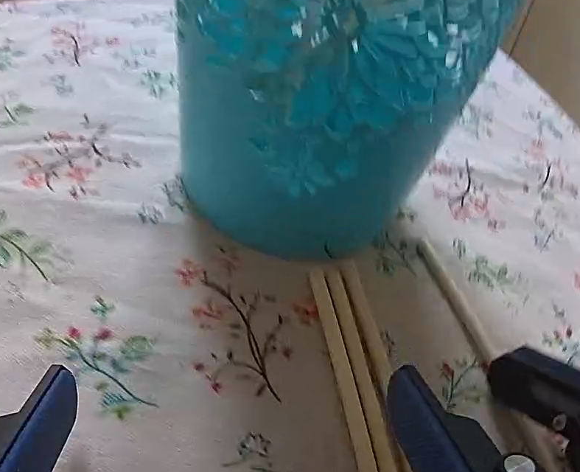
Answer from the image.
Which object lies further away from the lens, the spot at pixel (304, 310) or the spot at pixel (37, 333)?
the spot at pixel (304, 310)
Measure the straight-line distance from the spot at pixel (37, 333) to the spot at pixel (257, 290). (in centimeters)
about 7.7 centimeters
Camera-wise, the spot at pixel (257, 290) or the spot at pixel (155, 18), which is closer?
the spot at pixel (257, 290)
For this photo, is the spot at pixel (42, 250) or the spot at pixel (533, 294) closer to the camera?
the spot at pixel (42, 250)
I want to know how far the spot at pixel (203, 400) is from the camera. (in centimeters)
about 12.7 centimeters
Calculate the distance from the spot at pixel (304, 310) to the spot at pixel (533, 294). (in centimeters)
about 11.8 centimeters
